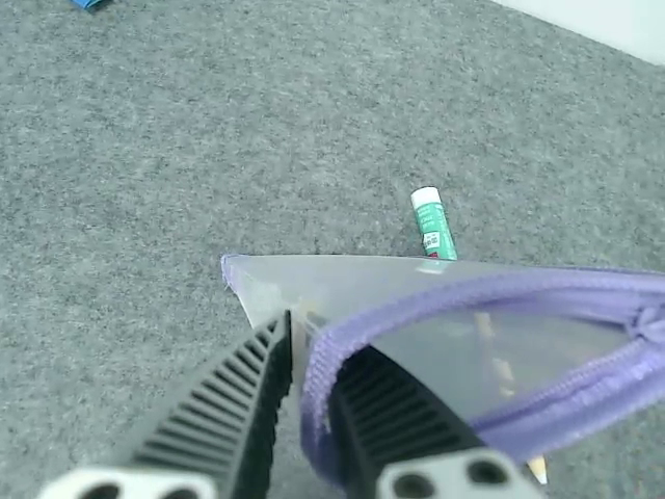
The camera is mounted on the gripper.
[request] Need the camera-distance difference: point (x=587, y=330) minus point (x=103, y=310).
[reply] Roughly -6 inches.
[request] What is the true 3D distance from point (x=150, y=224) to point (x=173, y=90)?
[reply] Around 4 inches.
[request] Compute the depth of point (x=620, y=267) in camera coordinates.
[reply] Close to 14 inches.
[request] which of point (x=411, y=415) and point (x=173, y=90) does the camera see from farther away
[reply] Point (x=173, y=90) is further.
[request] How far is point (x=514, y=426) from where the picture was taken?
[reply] That's 5 inches.
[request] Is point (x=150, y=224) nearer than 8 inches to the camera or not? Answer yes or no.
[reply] No
